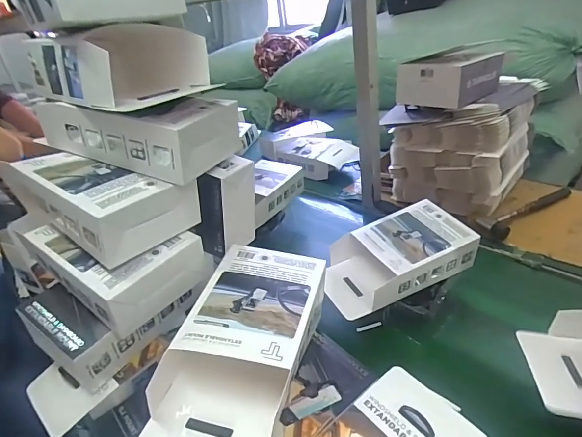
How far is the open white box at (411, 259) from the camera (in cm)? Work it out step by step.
Opposite edges: (324, 292), (468, 227)
Actual span ~ 27.7 cm
Apparent span = sqrt((468 - 324)**2 + (292 - 227)**2) = 158 px
Focal length ~ 390 px
Depth = focal length * actual span / apparent span = 390 * 27.7 / 158 = 68.4 cm
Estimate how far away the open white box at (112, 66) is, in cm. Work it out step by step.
Opposite edges: (34, 84), (207, 52)
Actual span ~ 21.9 cm
Apparent span = sqrt((207 - 34)**2 + (84 - 52)**2) = 176 px
Depth = focal length * actual span / apparent span = 390 * 21.9 / 176 = 48.5 cm
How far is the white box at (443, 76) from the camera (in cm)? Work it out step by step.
Opposite edges: (396, 79), (498, 79)
Actual span ~ 23.6 cm
Apparent span = 498 - 396 = 102 px
Depth = focal length * actual span / apparent span = 390 * 23.6 / 102 = 90.2 cm
